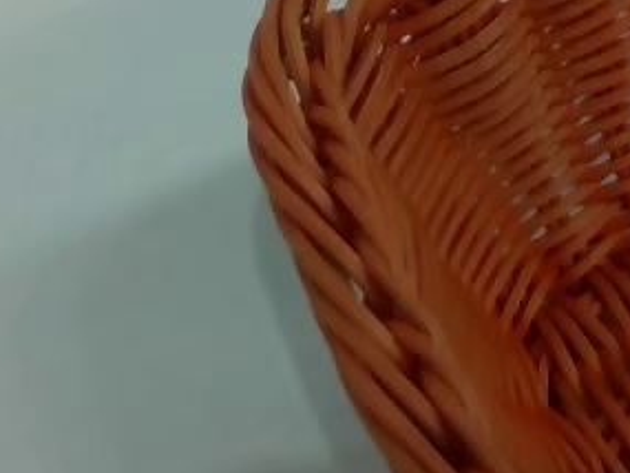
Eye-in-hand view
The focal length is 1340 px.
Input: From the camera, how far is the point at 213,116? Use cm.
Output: 35.1 centimeters from the camera.
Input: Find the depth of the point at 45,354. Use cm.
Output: I'd say 32.1 centimeters.
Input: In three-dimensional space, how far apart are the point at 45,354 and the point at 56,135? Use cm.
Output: 6.3 centimeters
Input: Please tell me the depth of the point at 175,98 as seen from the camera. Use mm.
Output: Estimated at 355 millimeters.
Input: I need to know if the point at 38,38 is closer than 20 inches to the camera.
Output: yes
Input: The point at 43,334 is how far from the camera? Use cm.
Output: Looks like 32.4 centimeters.
